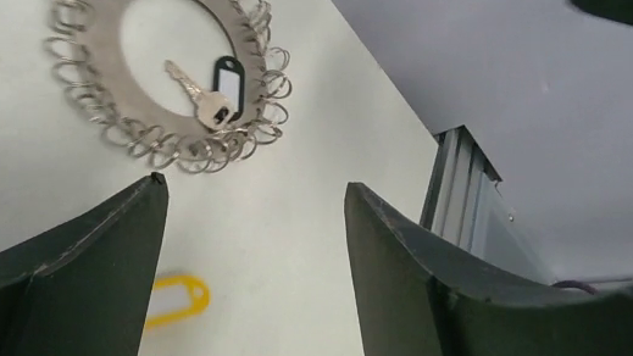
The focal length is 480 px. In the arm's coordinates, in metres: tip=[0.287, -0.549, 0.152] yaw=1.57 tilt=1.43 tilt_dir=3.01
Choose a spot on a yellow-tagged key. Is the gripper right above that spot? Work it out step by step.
Yellow-tagged key: pixel (181, 294)
Going straight down, the gripper lands at: (94, 257)
Offset right in the image ≈ 0.044 m
Offset up in the image ≈ -0.013 m
Image right, in the arm's axes = (cos(yaw), sin(yaw)) = (cos(1.57), sin(1.57)) = (0.001, 1.000)
Image up, in the arm's axes = (-sin(yaw), cos(yaw)) = (-1.000, 0.001)
Move = offset right * image right + offset up * image up = 0.044 * (0.001, 1.000) + (-0.013) * (-1.000, 0.001) = (0.013, 0.044) m
Goal = tip + move = (0.287, -0.549) + (0.013, 0.044) = (0.300, -0.505) m
Distance to move = sqrt(0.013^2 + 0.044^2) = 0.046 m
Lined up (within 0.02 m)? 0.046 >= 0.02, so no
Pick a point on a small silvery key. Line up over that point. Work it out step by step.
Small silvery key: pixel (216, 110)
Going straight down, the gripper lands at: (94, 257)
Offset right in the image ≈ 0.058 m
Offset up in the image ≈ 0.101 m
Image right, in the arm's axes = (cos(yaw), sin(yaw)) = (cos(1.57), sin(1.57)) = (0.001, 1.000)
Image up, in the arm's axes = (-sin(yaw), cos(yaw)) = (-1.000, 0.001)
Move = offset right * image right + offset up * image up = 0.058 * (0.001, 1.000) + 0.101 * (-1.000, 0.001) = (-0.101, 0.058) m
Goal = tip + move = (0.287, -0.549) + (-0.101, 0.058) = (0.186, -0.491) m
Distance to move = sqrt((-0.101)^2 + 0.058^2) = 0.116 m
Lined up to begin with (within 0.02 m)? 0.116 >= 0.02, so no
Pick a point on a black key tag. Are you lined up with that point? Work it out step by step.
Black key tag: pixel (229, 71)
Going straight down, the gripper lands at: (94, 257)
Offset right in the image ≈ 0.066 m
Offset up in the image ≈ 0.134 m
Image right, in the arm's axes = (cos(yaw), sin(yaw)) = (cos(1.57), sin(1.57)) = (0.001, 1.000)
Image up, in the arm's axes = (-sin(yaw), cos(yaw)) = (-1.000, 0.001)
Move = offset right * image right + offset up * image up = 0.066 * (0.001, 1.000) + 0.134 * (-1.000, 0.001) = (-0.134, 0.066) m
Goal = tip + move = (0.287, -0.549) + (-0.134, 0.066) = (0.153, -0.483) m
Distance to move = sqrt((-0.134)^2 + 0.066^2) = 0.149 m
Lined up (within 0.02 m)? 0.149 >= 0.02, so no
